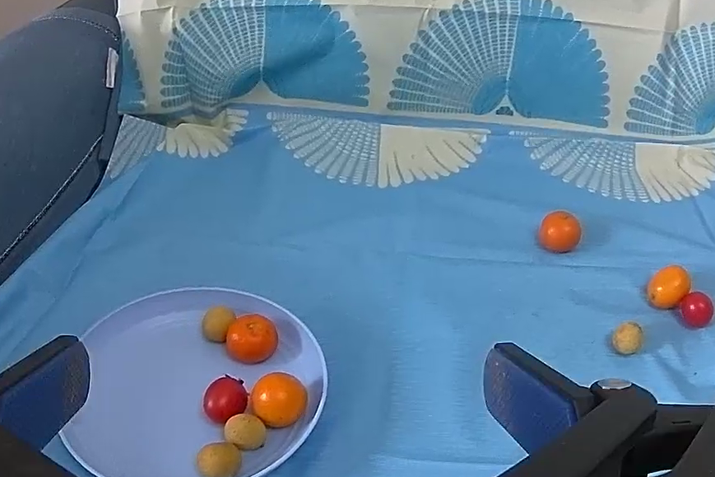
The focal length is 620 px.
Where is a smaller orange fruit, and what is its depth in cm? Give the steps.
Position in the image: (277, 400)
Edges: (257, 380), (299, 417)
Span in the image = sqrt((299 - 257)^2 + (417 - 380)^2) = 56 px
True span: about 3.7 cm
Distance = focal length * true span / span in the image = 620 * 3.7 / 56 = 41.0 cm
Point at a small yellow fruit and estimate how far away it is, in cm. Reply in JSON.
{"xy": [245, 430], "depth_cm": 37.3}
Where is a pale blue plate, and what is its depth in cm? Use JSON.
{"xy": [140, 430], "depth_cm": 39.6}
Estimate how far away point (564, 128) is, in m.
0.68
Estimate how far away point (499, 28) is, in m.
0.66
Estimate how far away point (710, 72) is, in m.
0.61
